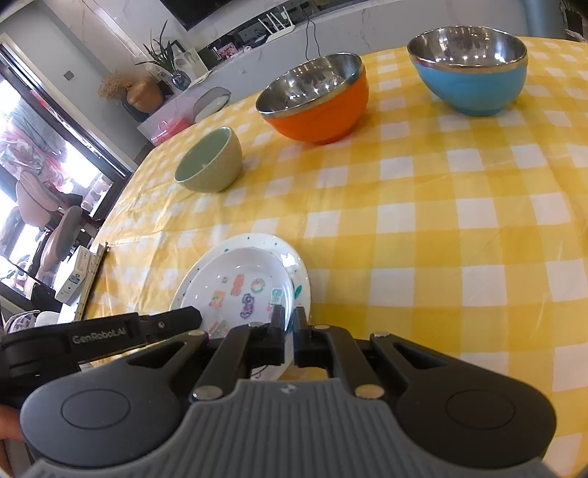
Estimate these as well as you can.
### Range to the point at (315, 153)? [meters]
0.285 m, roughly.

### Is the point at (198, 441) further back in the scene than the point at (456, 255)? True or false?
False.

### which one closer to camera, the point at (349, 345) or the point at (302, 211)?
The point at (349, 345).

